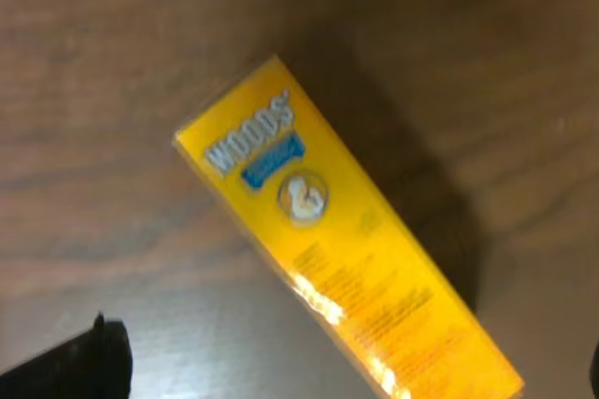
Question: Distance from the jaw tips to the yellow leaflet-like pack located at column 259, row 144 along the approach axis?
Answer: 0.068 metres

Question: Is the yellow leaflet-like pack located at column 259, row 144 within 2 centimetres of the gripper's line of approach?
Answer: no

